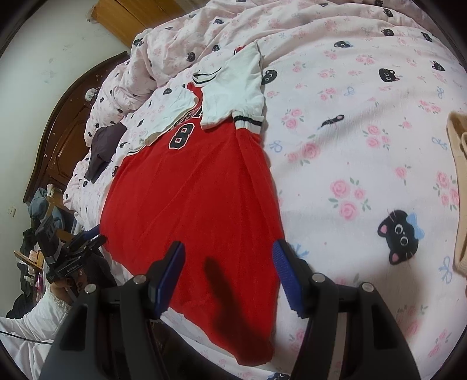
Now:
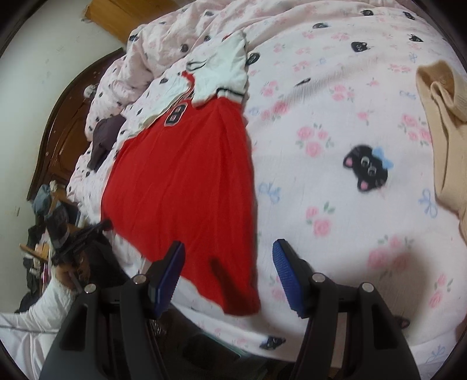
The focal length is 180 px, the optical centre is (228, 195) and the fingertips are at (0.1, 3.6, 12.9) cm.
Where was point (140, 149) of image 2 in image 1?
[141, 170]
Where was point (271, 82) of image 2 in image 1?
[294, 111]
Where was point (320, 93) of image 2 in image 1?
[353, 134]
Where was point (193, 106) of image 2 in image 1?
[203, 128]
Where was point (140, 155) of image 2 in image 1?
[142, 178]
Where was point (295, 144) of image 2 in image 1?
[328, 201]
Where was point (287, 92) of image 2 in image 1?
[318, 131]
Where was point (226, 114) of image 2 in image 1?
[245, 149]
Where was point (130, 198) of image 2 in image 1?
[131, 228]
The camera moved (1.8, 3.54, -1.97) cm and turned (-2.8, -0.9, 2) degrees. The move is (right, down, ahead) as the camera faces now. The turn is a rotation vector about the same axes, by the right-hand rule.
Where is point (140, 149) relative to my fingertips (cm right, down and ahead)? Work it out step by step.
Match in image 1: (141, 170)
Lens distortion: too large to triangulate
Depth ≈ 28.1 cm
Right of the camera ≈ -15.6 cm
Down from the camera ≈ -8.2 cm
Offset = (right, down, depth) − fingertips = (-15.6, -8.2, 28.1) − (0.1, 3.6, 12.9) = (-15.7, -11.8, 15.2) cm
Between the fingers? no
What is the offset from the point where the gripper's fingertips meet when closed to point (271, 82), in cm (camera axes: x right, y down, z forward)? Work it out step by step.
Match in image 1: (294, 111)
Lens distortion: noticeable, but triangulation still works here
With the camera's turn undone = (294, 111) rotated by (2.8, 0.9, -2) degrees = (296, 97)
Shift in x = 296 − 271 = 25 px
Pixels from centre = 296 − 228 = 68 px
Depth = (focal length × move right − pixels from centre × move ahead) ÷ shift = (180 × 1.8 − 68 × (-1.97)) ÷ 25 = (324 − (-133.96)) ÷ 25 = 457.96 ÷ 25 = 18.3 cm
Right of the camera ≈ 5.2 cm
Down from the camera ≈ -13.8 cm
Offset = (right, down, depth) − fingertips = (5.2, -13.8, 18.3) − (0.1, 3.6, 12.9) = (5.1, -17.4, 5.4) cm
Between the fingers? no
